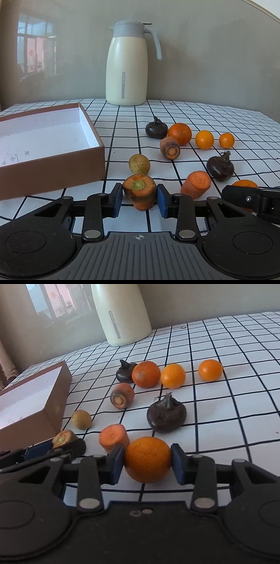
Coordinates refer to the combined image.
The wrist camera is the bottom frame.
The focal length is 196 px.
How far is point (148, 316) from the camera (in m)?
0.51
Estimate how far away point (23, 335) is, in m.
0.66
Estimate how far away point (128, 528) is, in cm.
4.6
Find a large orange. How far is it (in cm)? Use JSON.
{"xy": [148, 458], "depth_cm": 11.9}
